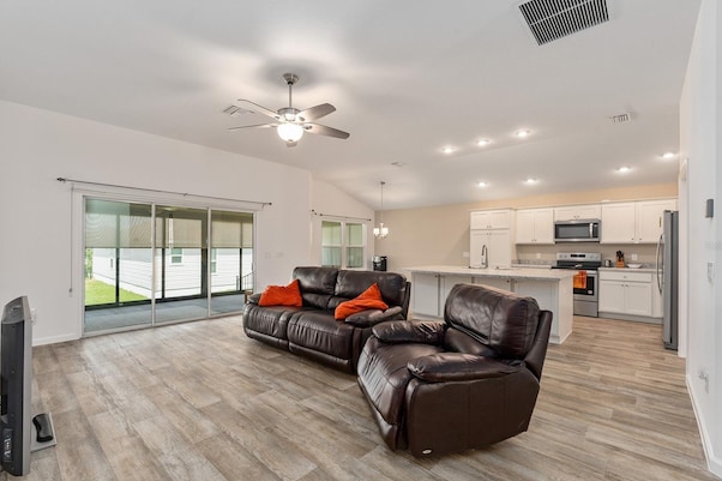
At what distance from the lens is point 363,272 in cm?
427

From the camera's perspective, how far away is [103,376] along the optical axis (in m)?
3.30

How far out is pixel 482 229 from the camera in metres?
7.78

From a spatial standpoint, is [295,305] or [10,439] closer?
[10,439]

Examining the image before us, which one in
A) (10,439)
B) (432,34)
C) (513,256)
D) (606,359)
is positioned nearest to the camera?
(10,439)

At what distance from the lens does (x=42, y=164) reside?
172 inches

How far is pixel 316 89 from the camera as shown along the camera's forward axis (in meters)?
3.69

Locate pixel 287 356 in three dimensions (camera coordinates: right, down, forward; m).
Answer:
(-0.83, 1.32, 3.92)

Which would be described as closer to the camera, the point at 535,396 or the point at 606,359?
the point at 535,396

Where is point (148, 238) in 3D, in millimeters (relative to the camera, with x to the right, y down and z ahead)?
(-3220, -32, 5310)

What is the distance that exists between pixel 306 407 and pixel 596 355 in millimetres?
3420

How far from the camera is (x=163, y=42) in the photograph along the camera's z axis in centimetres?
291

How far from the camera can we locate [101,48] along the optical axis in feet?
9.92

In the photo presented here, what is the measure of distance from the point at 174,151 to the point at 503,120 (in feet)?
15.9

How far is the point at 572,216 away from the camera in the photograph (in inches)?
265

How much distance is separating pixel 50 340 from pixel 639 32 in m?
6.88

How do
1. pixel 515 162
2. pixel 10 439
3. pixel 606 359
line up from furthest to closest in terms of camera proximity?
1. pixel 515 162
2. pixel 606 359
3. pixel 10 439

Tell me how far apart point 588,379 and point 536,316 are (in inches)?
67.2

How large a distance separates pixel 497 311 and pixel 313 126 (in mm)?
2417

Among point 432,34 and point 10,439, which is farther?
point 432,34

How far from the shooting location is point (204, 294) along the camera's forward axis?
6.03m

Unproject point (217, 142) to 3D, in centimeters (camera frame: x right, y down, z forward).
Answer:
(-227, -155, 557)

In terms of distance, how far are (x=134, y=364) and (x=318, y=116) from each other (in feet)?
10.3
